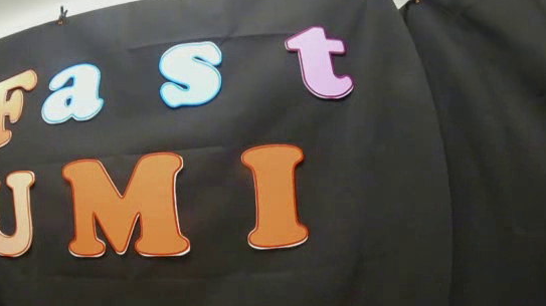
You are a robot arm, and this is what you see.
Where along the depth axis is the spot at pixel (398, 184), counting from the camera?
approx. 92.7 cm
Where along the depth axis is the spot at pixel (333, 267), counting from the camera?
approx. 84.6 cm
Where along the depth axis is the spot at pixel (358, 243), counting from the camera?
approx. 87.1 cm
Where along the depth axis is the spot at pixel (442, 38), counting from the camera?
approx. 102.7 cm
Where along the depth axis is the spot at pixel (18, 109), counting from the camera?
approx. 84.1 cm
